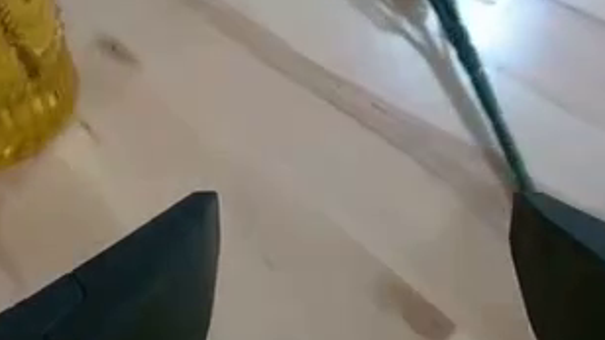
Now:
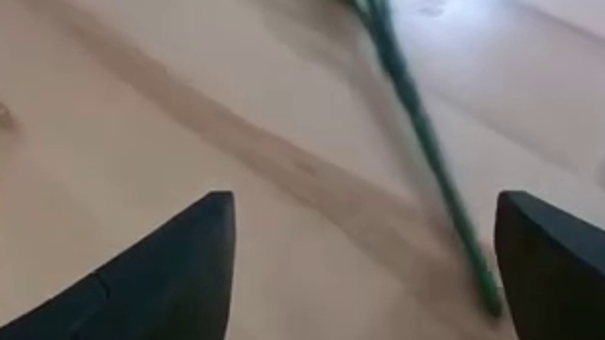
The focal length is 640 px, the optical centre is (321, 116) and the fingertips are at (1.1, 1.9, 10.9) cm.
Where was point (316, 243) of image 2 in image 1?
[387, 162]
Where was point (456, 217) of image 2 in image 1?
[509, 153]
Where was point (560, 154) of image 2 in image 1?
[594, 116]
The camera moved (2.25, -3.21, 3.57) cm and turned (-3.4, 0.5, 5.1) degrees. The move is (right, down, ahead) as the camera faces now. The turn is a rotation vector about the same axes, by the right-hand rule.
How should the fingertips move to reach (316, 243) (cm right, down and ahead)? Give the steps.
Match in image 1: (387, 162)
Lens distortion: small
Corrected for the turn = (387, 162) rotated by (3.4, -0.5, -5.1) degrees = (383, 118)
Parallax in y = 118 − 243 = -125 px
Pixels from centre = 118 − 116 = 2 px
Depth = (focal length × move down − pixels from centre × move ahead) / parallax = (640 × (-3.21) − 2 × 3.57) / (-125) = (-2054.4 − 7.14) / (-125) = -2061.54 / (-125) = 16.5 cm
Right of the camera = (x − centre x) × depth / focal length = (316 − 321) × 16.5 / 640 = -0.1 cm
Down from the camera = (y − centre y) × depth / focal length = (243 − 116) × 16.5 / 640 = 3.3 cm
Offset = (right, down, depth) − fingertips = (-0.1, 3.3, 16.5) − (1.1, 1.9, 10.9) = (-1.2, 1.4, 5.6) cm
If I closed now, would that point be between the fingertips? no
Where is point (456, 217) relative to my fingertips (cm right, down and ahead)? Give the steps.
Match in image 1: (509, 153)
Lens distortion: small
Corrected for the turn = (509, 153) rotated by (3.4, -0.5, -5.1) degrees = (504, 98)
Parallax in y = 98 − 217 = -119 px
Pixels from centre = 98 − 116 = -18 px
Depth = (focal length × move down − pixels from centre × move ahead) / parallax = (640 × (-3.21) − (-18) × 3.57) / (-119) = (-2054.4 − (-64.26)) / (-119) = -1990.14 / (-119) = 16.7 cm
Right of the camera = (x − centre x) × depth / focal length = (456 − 321) × 16.7 / 640 = 3.5 cm
Down from the camera = (y − centre y) × depth / focal length = (217 − 116) × 16.7 / 640 = 2.6 cm
Offset = (right, down, depth) − fingertips = (3.5, 2.6, 16.7) − (1.1, 1.9, 10.9) = (2.4, 0.7, 5.8) cm
If I closed now, would that point be between the fingertips? no
